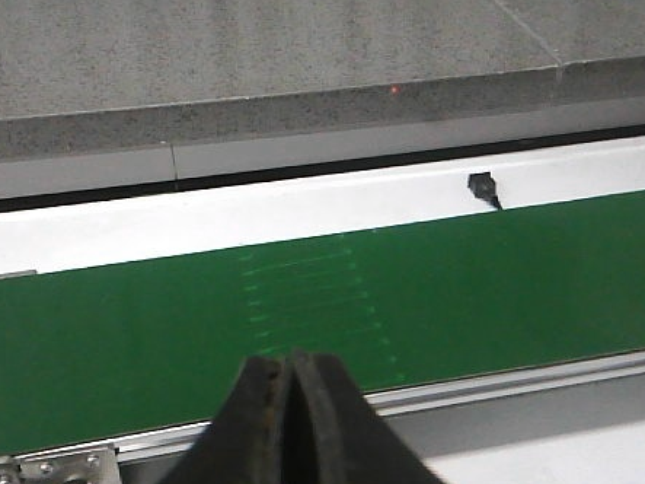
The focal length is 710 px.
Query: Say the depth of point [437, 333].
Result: 44.9 cm
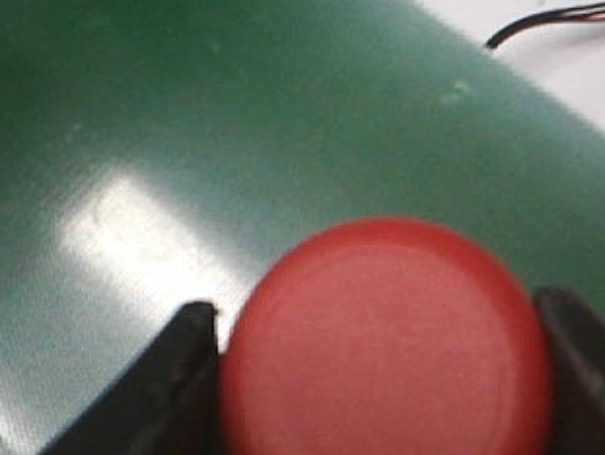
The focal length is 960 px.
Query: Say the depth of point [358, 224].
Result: 11.2 cm
